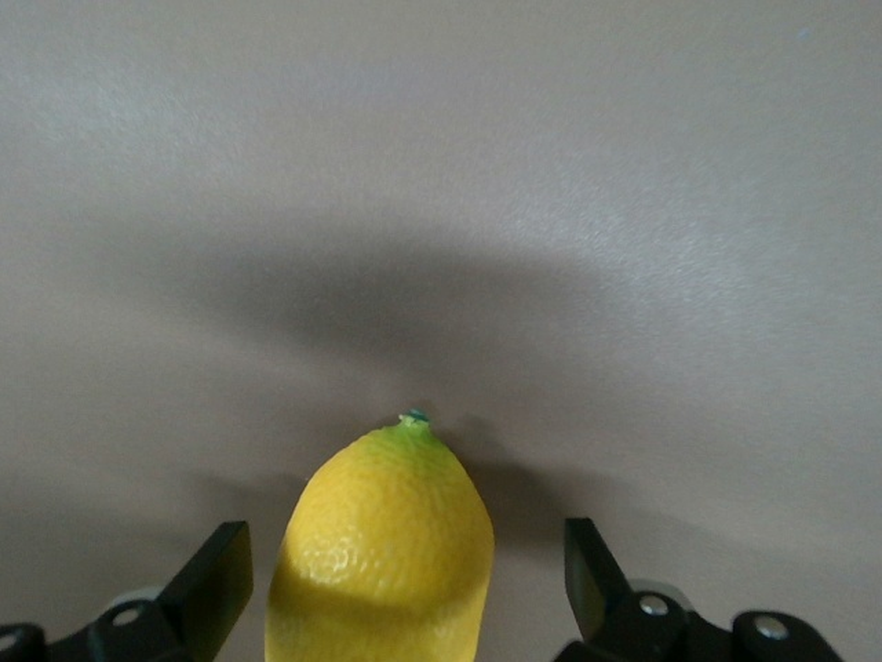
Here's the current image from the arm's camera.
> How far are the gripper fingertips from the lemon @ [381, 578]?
3.5 centimeters
